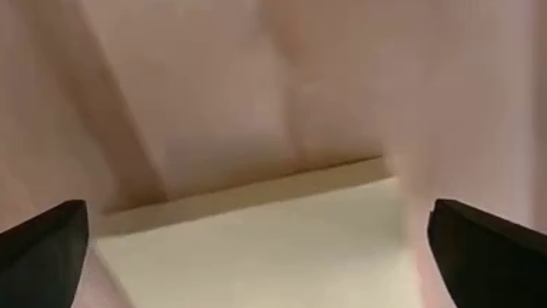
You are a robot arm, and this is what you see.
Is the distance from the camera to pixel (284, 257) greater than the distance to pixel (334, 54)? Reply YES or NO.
YES
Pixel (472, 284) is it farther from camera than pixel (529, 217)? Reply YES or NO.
NO
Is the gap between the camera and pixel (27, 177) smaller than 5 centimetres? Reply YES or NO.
NO
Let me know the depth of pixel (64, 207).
Somewhere near 10 centimetres.
